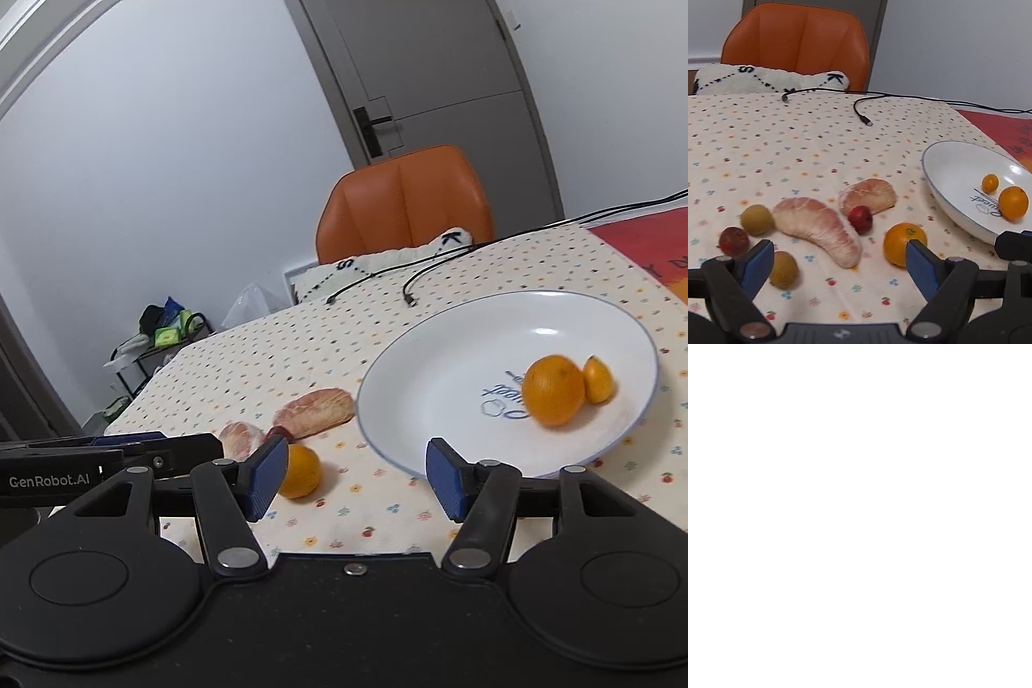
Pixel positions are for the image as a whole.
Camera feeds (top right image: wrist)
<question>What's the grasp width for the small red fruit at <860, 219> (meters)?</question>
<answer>0.022</answer>
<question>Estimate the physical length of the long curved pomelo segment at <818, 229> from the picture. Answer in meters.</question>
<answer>0.088</answer>
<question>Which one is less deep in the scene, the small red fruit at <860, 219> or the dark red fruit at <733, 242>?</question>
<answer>dark red fruit</answer>
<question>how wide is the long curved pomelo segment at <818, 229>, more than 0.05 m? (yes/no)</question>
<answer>No</answer>
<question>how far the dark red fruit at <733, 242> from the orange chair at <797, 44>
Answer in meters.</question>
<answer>0.854</answer>
